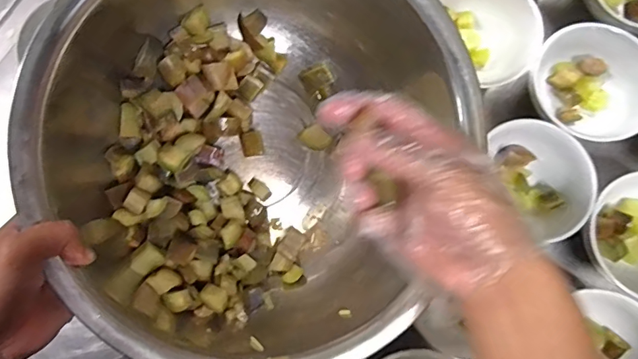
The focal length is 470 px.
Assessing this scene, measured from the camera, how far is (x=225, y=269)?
0.39 metres

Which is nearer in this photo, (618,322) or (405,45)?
(405,45)

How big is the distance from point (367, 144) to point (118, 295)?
238 millimetres

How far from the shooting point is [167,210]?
371 mm

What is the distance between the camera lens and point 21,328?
0.946 ft

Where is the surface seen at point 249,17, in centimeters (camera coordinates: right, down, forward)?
(-6.2, -14.4, 40.1)

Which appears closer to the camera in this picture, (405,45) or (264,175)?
(405,45)

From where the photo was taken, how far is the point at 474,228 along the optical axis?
25.2cm

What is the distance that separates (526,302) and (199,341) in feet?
0.78

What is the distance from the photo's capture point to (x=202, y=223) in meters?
0.39

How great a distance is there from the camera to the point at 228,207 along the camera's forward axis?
0.41m

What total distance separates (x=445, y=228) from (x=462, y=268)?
0.02 m

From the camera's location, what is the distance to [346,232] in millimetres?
439

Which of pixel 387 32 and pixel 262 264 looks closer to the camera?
pixel 387 32

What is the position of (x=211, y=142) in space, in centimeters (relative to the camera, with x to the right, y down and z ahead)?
(-9.7, -3.3, 40.6)

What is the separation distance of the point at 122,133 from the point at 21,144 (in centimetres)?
9.3

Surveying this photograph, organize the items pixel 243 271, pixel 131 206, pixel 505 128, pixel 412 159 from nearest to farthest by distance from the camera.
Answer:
pixel 412 159 → pixel 131 206 → pixel 243 271 → pixel 505 128

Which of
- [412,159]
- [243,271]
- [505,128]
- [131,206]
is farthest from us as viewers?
[505,128]

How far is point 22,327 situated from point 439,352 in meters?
0.34

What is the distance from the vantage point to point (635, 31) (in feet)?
1.73

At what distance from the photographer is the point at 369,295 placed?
0.38 metres

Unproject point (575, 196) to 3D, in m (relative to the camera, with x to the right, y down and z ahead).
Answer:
(0.244, 0.015, 0.473)

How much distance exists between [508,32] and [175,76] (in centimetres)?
35.7
